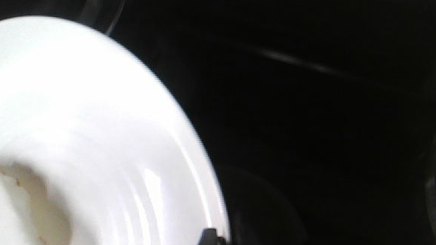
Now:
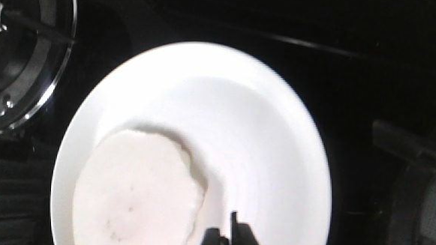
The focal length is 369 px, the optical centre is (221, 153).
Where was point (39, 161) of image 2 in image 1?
hidden
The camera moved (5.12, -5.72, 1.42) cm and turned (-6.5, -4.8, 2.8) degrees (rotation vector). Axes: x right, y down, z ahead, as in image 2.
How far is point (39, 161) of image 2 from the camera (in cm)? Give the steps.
Same point in image 1: hidden, so can't triangulate
Depth ≈ 28.6 cm
